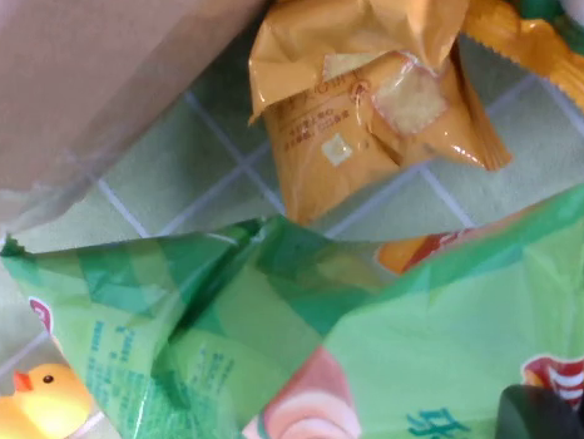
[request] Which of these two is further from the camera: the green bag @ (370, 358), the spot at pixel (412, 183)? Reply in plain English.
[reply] The spot at pixel (412, 183), it's more distant.
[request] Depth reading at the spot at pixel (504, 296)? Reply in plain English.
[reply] Its depth is about 13.5 centimetres.
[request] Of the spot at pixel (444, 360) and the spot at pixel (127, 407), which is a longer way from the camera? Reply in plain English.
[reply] That's the spot at pixel (127, 407).
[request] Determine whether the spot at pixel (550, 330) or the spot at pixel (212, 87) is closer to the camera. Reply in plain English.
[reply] The spot at pixel (550, 330).
